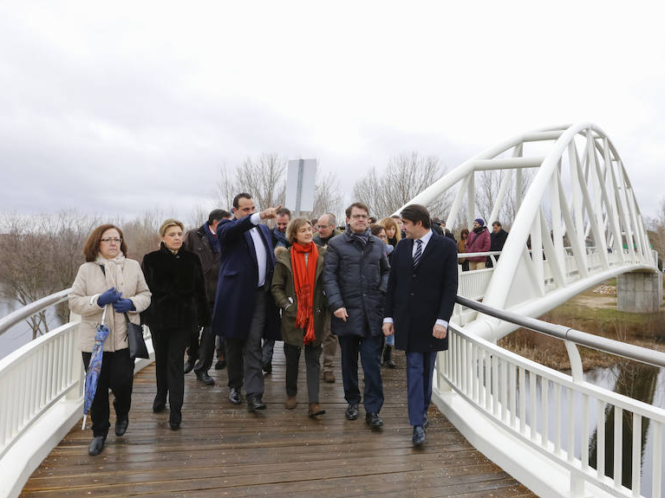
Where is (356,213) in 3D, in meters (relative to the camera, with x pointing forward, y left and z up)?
(4.05, -0.21, 0.30)

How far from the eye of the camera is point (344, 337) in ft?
13.6

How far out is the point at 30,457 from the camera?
121 inches

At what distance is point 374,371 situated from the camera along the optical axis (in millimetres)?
3991

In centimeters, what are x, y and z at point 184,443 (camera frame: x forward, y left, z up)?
(362, 112, -147)

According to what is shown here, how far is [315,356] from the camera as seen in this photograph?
424 centimetres

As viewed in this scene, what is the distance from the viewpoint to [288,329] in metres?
4.19

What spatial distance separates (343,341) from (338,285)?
0.51 metres

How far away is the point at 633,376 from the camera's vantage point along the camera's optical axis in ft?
57.3

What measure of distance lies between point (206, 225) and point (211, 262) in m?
0.45

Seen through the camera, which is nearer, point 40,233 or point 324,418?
point 324,418

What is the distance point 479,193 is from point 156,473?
1697 inches

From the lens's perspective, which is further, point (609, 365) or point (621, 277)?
point (621, 277)

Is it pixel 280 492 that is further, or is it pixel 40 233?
pixel 40 233

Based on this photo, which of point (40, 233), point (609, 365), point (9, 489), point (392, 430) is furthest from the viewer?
point (40, 233)

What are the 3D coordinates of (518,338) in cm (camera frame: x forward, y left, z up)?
(1944, -779, -373)

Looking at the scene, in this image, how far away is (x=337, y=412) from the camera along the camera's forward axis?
4.35 m

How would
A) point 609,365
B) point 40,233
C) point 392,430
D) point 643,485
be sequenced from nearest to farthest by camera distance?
point 392,430 → point 643,485 → point 609,365 → point 40,233

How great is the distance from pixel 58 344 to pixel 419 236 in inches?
116

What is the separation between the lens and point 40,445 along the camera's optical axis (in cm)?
326

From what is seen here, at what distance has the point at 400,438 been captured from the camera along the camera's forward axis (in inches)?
148

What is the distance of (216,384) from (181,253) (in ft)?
6.33

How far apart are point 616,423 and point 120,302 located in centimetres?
324
